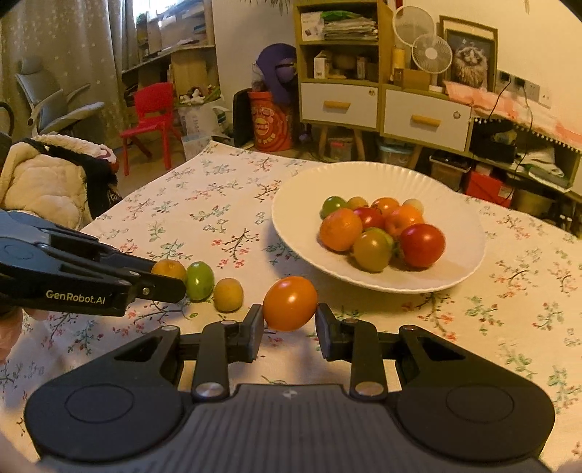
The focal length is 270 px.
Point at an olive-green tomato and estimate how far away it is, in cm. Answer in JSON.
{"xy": [200, 276], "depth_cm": 20.8}
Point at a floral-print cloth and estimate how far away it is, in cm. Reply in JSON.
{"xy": [516, 312], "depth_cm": 17.3}
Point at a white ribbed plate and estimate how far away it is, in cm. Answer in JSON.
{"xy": [298, 201], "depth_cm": 27.2}
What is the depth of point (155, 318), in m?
0.209
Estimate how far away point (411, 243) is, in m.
0.195
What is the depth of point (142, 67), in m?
1.513
